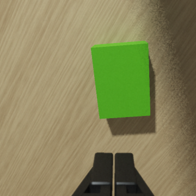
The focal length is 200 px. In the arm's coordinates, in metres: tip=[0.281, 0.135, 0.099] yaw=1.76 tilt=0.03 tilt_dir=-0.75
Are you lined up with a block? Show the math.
Block: at (122, 79)
Where the gripper would land: (117, 92)
Offset right in the image ~ 0.004 m
Offset up in the image ~ 0.014 m
Image right, in the arm's axes = (cos(yaw), sin(yaw)) = (cos(1.76), sin(1.76)) = (-0.188, 0.982)
Image up, in the arm's axes = (-sin(yaw), cos(yaw)) = (-0.982, -0.188)
Move = offset right * image right + offset up * image up = 0.004 * (-0.188, 0.982) + 0.014 * (-0.982, -0.188) = (-0.014, 0.001) m
Goal = tip + move = (0.281, 0.135) + (-0.014, 0.001) = (0.267, 0.136) m
Length of the move = sqrt((-0.014)**2 + 0.001**2) = 0.014 m
Lined up (within 0.02 m)? 0.014 < 0.02, so yes
